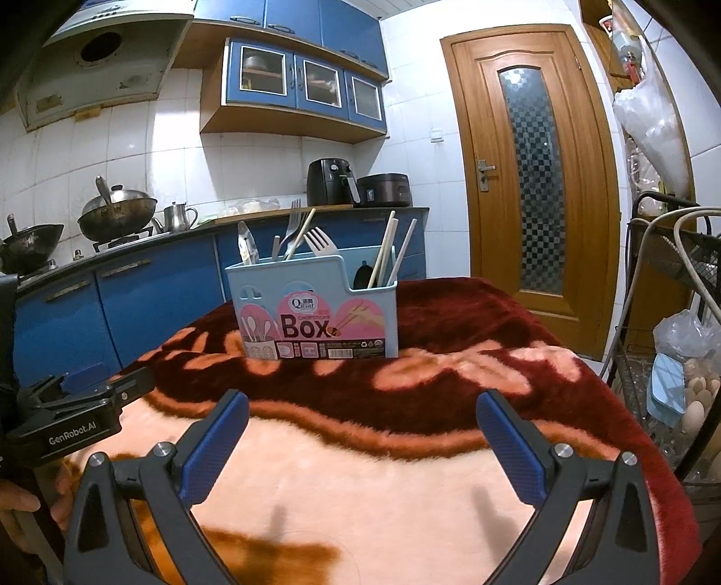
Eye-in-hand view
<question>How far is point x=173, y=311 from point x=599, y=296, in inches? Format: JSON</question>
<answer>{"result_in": 71.1}</answer>
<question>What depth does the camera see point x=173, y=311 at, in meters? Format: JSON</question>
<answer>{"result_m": 0.651}</answer>
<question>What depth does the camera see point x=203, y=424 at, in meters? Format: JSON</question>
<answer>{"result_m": 0.080}</answer>
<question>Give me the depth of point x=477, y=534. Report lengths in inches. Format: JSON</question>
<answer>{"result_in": 3.6}</answer>
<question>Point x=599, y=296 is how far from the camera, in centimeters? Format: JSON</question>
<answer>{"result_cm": 103.8}</answer>
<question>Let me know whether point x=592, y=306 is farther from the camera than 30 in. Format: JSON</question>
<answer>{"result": true}</answer>
